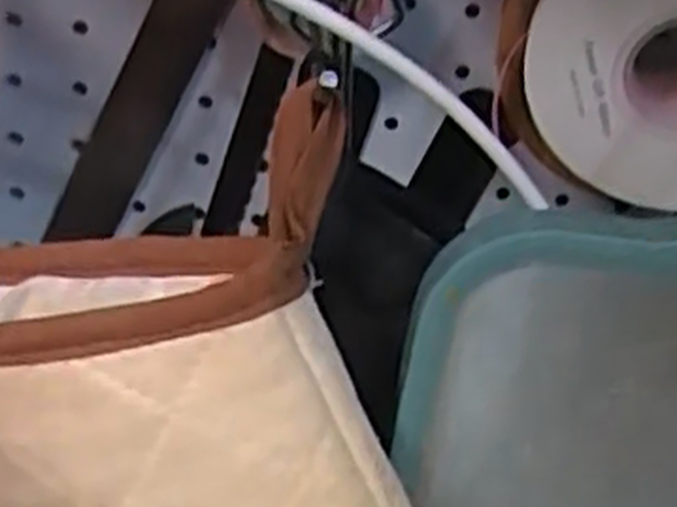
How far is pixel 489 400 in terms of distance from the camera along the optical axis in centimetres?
29.2

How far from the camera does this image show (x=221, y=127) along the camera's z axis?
17.70 inches

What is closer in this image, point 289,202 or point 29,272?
point 289,202

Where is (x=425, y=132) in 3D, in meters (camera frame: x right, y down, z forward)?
(0.034, -0.048, 0.447)

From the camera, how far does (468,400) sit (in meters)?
0.291

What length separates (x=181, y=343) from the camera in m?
0.264

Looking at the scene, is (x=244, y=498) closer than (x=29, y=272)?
Yes

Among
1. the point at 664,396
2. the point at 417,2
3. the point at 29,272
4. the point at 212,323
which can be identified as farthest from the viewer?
the point at 417,2

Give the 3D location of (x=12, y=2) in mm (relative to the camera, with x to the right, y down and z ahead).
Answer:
(-125, -96, 437)

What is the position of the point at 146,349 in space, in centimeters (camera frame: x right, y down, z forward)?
(-4.4, 2.2, 26.5)

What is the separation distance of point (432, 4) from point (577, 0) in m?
0.094

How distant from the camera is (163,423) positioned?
0.886 ft

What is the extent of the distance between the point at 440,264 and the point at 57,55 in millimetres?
232

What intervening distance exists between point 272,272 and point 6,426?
79mm

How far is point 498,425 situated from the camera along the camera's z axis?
295 millimetres

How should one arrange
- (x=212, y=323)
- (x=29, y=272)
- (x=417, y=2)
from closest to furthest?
(x=212, y=323)
(x=29, y=272)
(x=417, y=2)

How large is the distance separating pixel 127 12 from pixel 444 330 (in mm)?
211

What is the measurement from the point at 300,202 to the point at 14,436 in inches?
3.65

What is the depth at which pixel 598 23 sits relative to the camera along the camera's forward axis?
1.139ft

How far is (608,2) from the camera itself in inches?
13.55

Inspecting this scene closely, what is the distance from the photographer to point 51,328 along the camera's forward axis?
266 mm

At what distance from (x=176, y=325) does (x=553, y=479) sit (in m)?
0.113

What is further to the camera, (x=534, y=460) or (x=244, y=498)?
(x=534, y=460)
